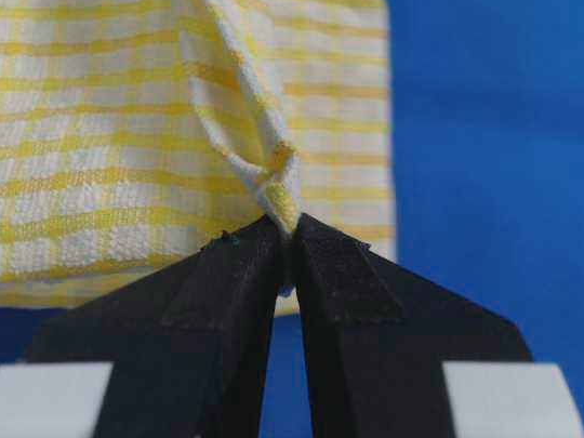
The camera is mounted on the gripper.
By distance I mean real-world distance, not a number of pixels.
Quick check: how far is point [224, 277] from point [96, 428]?
around 45 mm
If you measured straight from point [326, 20] to point [131, 286] with a ruler, what would you get?
around 169 mm
As seen in the photo, which lies farther from the camera: point [326, 133] or point [131, 286]?
point [326, 133]
What's the depth of point [533, 50] in this frame?
around 271 mm
I'm wondering how far point [533, 50] is from point [326, 133].
around 97 mm
